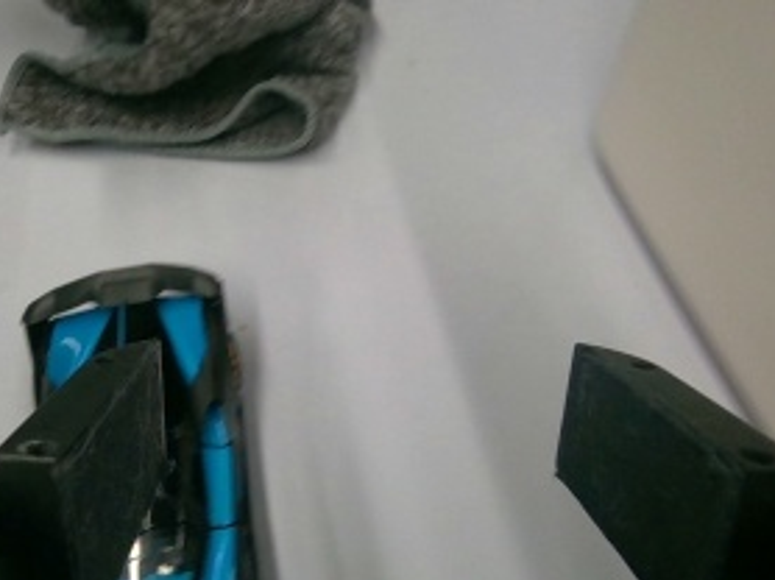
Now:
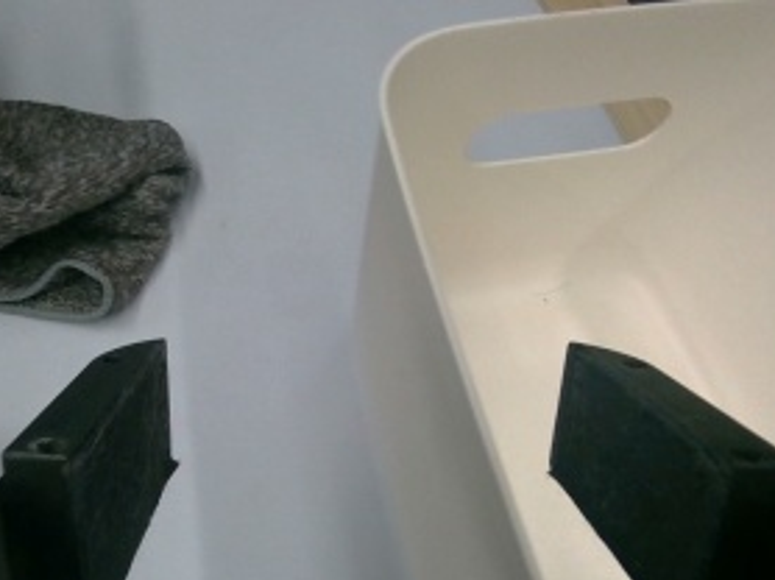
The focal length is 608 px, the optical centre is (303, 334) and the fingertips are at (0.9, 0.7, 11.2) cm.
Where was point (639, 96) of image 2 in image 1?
out of view
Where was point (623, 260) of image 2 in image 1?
out of view
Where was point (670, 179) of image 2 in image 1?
out of view
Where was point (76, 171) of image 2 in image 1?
out of view
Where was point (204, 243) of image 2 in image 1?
[394, 83]
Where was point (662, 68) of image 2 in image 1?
out of view
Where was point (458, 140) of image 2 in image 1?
out of view
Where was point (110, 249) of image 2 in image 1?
[304, 77]
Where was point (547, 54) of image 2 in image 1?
out of view
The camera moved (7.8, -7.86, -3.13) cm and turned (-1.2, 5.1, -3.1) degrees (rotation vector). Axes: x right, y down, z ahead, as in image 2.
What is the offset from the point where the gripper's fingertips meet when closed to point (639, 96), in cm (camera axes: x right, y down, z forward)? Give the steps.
Match in image 1: out of view, so can't triangulate
Depth ≈ 22.6 cm
Right of the camera = (x − centre x) × depth / focal length = (639 − 303) × 22.6 / 608 = 12.5 cm
Down from the camera = (y − centre y) × depth / focal length = (96 − 334) × 22.6 / 608 = -8.8 cm
Offset = (right, down, depth) − fingertips = (12.5, -8.8, 22.6) − (0.9, 0.7, 11.2) = (11.6, -9.5, 11.4) cm
Between the fingers? no
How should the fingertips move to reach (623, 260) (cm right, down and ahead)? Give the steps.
Match in image 1: out of view, so can't triangulate
Depth ≈ 31.4 cm
Right of the camera = (x − centre x) × depth / focal length = (623 − 303) × 31.4 / 608 = 16.5 cm
Down from the camera = (y − centre y) × depth / focal length = (260 − 334) × 31.4 / 608 = -3.8 cm
Offset = (right, down, depth) − fingertips = (16.5, -3.8, 31.4) − (0.9, 0.7, 11.2) = (15.6, -4.5, 20.2) cm
Between the fingers? no
